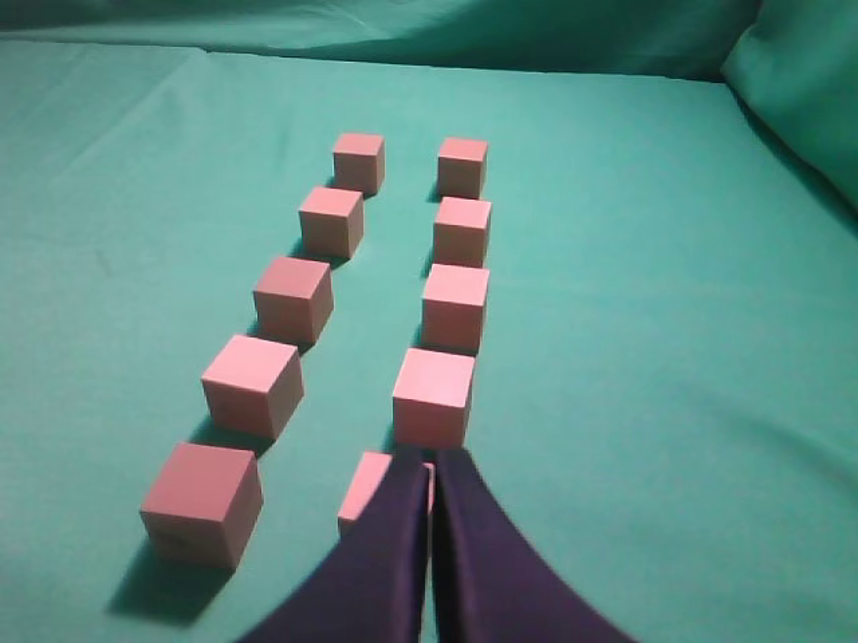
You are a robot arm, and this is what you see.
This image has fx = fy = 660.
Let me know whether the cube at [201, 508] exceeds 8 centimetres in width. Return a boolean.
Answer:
false
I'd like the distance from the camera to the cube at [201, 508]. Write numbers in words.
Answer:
twenty-two centimetres
